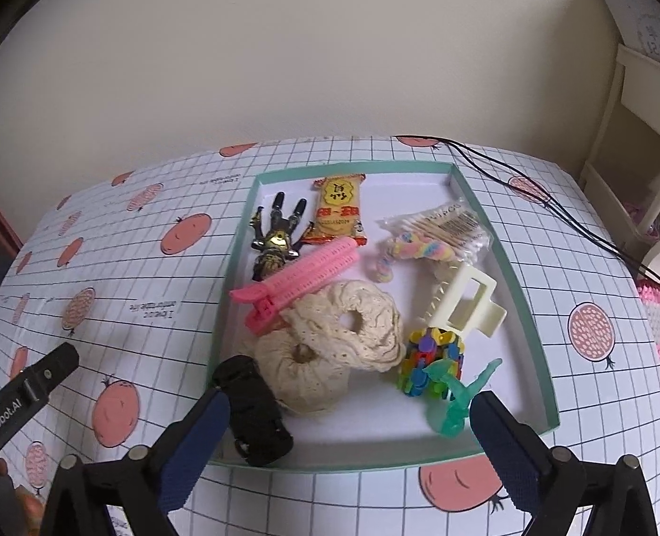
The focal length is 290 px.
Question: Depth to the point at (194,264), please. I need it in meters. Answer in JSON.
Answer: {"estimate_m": 0.282}

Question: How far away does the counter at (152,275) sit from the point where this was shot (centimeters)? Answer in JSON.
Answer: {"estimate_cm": 28.2}

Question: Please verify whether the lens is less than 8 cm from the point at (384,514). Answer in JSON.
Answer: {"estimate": false}

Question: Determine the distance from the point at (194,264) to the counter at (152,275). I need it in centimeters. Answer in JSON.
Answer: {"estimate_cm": 5.7}

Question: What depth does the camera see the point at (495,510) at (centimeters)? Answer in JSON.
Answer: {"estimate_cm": 11.4}

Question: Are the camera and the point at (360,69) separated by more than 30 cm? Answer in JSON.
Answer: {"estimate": true}

